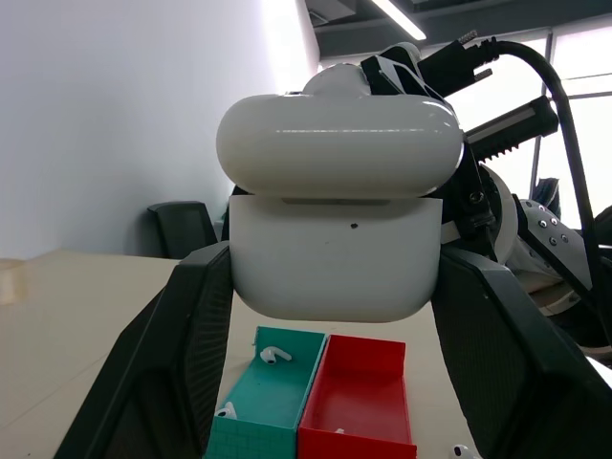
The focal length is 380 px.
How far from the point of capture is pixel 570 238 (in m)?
0.228

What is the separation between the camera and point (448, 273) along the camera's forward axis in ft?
0.281

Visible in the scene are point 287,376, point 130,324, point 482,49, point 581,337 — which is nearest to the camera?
point 130,324

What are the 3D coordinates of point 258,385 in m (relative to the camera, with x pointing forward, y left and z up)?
(0.368, 0.048, -0.151)

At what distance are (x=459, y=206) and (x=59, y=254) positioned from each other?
93.9 cm

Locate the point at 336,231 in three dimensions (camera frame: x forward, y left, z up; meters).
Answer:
(0.085, -0.006, 0.000)

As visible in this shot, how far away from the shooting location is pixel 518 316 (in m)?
0.063

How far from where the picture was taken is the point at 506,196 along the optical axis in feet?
0.602

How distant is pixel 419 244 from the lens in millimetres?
84

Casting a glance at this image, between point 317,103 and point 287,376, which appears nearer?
point 317,103

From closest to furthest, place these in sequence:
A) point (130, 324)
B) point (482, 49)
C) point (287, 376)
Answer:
point (130, 324), point (482, 49), point (287, 376)

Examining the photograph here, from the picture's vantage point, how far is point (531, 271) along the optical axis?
232 millimetres

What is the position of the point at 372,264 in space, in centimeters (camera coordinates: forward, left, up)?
(8.5, -1.5, -0.7)

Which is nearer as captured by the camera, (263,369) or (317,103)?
(317,103)

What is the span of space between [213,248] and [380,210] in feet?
0.132

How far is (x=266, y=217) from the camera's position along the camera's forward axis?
0.281 feet

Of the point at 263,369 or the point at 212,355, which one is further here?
the point at 263,369

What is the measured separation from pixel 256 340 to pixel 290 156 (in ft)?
1.268

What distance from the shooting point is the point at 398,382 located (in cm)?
38.0

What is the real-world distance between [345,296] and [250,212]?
0.096ft

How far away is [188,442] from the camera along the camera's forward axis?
0.219 feet

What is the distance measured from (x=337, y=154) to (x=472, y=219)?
0.086 metres
